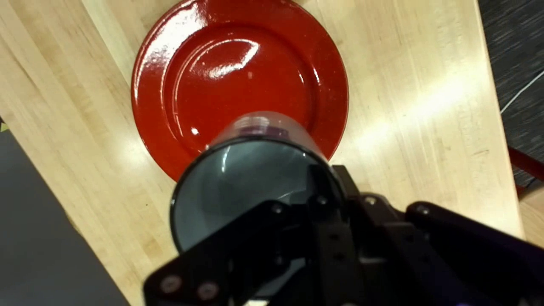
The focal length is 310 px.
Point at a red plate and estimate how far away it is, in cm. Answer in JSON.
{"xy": [239, 56], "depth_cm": 37.3}
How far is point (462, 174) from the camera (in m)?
0.423
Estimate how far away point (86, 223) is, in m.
0.453
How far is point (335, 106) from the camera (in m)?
0.376
